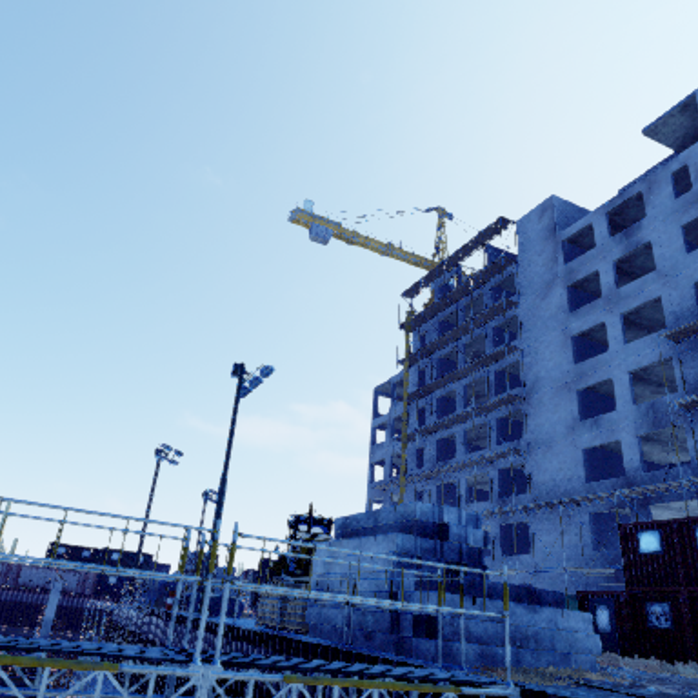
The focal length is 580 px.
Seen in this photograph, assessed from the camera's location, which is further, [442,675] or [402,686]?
[442,675]

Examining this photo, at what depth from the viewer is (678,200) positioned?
36.4 metres

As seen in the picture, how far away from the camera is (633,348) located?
36745 millimetres

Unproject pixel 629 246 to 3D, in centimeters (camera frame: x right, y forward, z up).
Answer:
(1820, 3896, 674)

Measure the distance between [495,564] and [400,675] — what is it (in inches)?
1526

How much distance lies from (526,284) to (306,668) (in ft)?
145

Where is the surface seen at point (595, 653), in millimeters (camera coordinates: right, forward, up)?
(4814, 11910, -5991)

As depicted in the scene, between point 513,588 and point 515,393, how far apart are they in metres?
34.4

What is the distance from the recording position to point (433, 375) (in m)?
56.2

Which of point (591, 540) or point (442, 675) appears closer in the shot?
point (442, 675)

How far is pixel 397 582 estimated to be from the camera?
11.3 meters

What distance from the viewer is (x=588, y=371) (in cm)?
3944

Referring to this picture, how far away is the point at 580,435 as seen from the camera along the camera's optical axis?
3867cm

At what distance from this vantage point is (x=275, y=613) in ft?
57.0

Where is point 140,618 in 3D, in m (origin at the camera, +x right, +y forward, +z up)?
(-11.43, 31.47, -14.72)

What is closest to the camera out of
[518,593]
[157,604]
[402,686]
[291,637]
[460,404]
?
[402,686]

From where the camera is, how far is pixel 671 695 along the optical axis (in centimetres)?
847

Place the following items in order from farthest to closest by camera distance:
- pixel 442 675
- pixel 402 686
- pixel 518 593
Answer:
pixel 518 593 > pixel 442 675 > pixel 402 686

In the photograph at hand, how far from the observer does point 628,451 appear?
35285 mm

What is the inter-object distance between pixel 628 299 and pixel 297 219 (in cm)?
4712

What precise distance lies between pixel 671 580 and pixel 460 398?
95.2ft

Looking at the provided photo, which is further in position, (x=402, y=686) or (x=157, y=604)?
(x=157, y=604)

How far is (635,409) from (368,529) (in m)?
26.6
